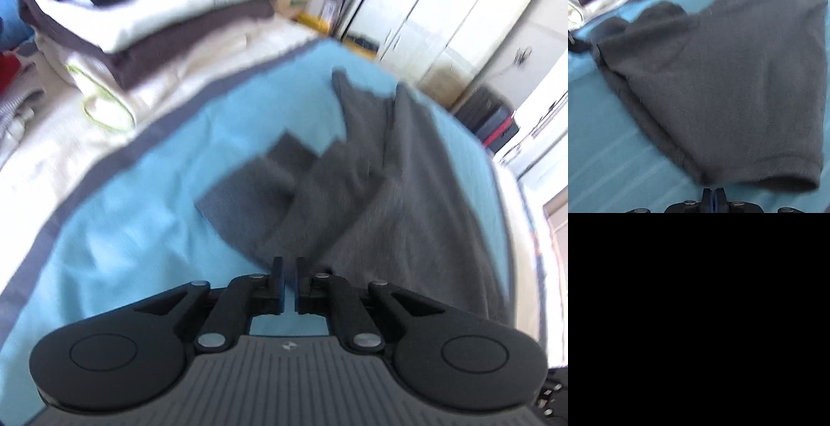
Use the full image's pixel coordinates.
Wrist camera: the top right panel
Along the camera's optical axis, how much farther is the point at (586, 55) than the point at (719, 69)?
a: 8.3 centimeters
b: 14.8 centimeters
a: 8.3 centimeters

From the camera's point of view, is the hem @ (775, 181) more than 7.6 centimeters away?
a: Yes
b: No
a: Yes

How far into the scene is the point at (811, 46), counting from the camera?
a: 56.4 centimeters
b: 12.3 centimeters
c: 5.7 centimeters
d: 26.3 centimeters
d: 26.3 centimeters

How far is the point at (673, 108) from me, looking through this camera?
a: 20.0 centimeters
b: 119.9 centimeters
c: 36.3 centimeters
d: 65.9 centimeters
a: 20.0 centimeters

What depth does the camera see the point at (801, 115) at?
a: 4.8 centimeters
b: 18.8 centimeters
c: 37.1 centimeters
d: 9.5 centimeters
b: 18.8 centimeters

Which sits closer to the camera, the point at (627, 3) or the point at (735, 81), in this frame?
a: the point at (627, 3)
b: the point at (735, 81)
b: the point at (735, 81)

